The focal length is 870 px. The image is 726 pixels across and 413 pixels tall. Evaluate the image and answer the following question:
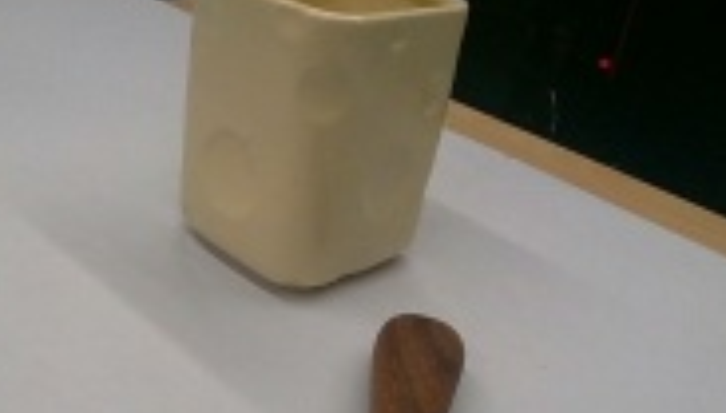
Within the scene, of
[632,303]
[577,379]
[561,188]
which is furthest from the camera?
[561,188]

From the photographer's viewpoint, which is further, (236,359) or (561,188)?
(561,188)

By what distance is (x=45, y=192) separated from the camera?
374 mm

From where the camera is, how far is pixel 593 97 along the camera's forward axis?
2.102 meters

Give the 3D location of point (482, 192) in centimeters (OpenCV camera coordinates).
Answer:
(6.0, -0.6, 45.3)

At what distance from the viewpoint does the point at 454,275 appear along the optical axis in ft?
1.218

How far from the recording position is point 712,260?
0.426 m

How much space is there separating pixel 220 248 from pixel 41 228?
0.077 metres

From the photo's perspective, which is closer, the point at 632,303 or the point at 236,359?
the point at 236,359

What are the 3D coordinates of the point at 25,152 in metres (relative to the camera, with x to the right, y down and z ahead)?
(-0.163, -0.026, 0.408)

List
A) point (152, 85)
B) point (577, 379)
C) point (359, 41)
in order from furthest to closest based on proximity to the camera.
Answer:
point (152, 85)
point (577, 379)
point (359, 41)

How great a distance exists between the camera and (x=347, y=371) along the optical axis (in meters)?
0.297

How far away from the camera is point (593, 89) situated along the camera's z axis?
82.50 inches

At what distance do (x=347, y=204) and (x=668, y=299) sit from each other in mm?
157

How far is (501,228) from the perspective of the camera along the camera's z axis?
0.421 m

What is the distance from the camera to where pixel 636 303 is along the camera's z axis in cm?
37.7

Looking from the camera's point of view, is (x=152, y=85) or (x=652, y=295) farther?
(x=152, y=85)

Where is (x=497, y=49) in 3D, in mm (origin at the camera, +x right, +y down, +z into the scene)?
(262, -306, 1794)

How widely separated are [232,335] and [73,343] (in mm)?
56

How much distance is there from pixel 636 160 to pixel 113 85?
1.630m

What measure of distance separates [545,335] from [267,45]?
153mm

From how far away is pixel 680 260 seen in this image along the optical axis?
42.1 cm

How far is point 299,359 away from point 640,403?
12.2 centimetres
